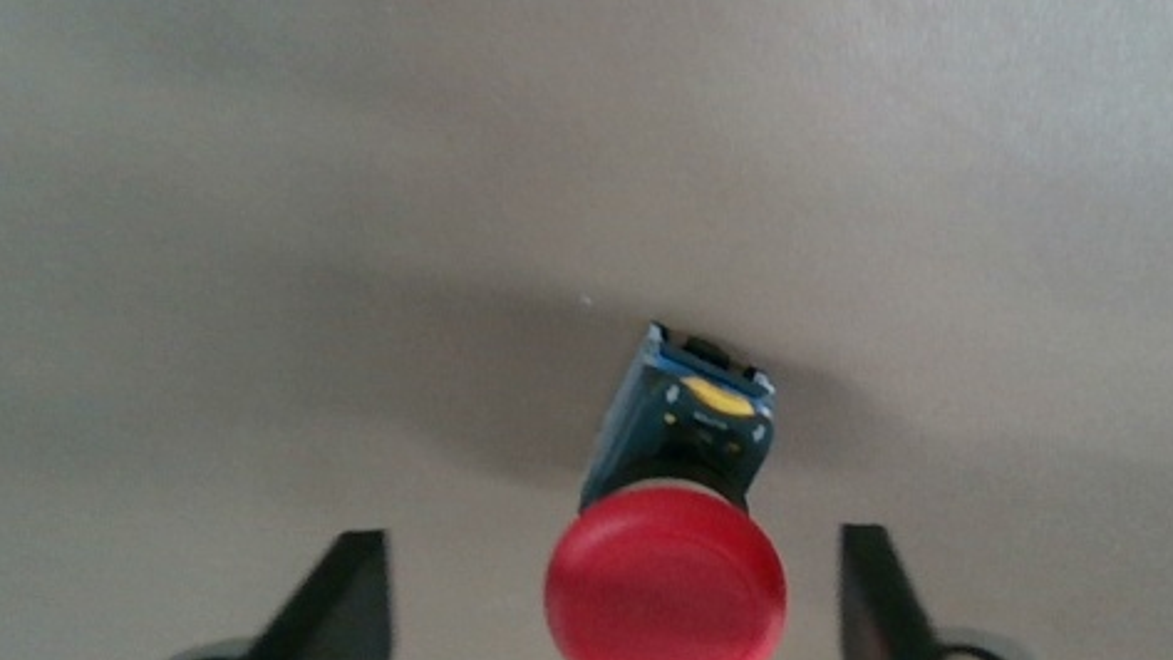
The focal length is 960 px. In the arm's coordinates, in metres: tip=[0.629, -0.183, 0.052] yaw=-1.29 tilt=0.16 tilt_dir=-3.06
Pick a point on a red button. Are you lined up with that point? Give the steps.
Red button: at (665, 601)
Where the gripper would land: (617, 565)
Error right in the image ≈ 0.009 m
Error up in the image ≈ 0.004 m
Image right, in the arm's axes = (cos(yaw), sin(yaw)) = (cos(-1.29), sin(-1.29)) = (0.277, -0.961)
Image up, in the arm's axes = (-sin(yaw), cos(yaw)) = (0.961, 0.277)
Move = error right * image right + error up * image up = 0.009 * (0.277, -0.961) + 0.004 * (0.961, 0.277) = (0.006, -0.008) m
Target = tip + move = (0.629, -0.183) + (0.006, -0.008) = (0.635, -0.191) m
Distance to move = sqrt(0.006^2 + (-0.008)^2) = 0.010 m
Lined up (within 0.02 m)? 0.010 < 0.02, so yes
